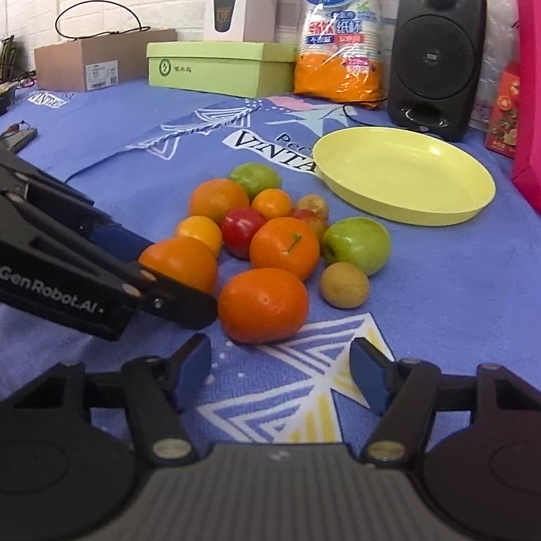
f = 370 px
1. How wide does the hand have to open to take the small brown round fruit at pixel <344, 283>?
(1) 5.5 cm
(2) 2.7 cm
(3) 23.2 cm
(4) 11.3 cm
(2)
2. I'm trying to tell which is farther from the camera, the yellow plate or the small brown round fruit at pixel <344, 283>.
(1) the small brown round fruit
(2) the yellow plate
(2)
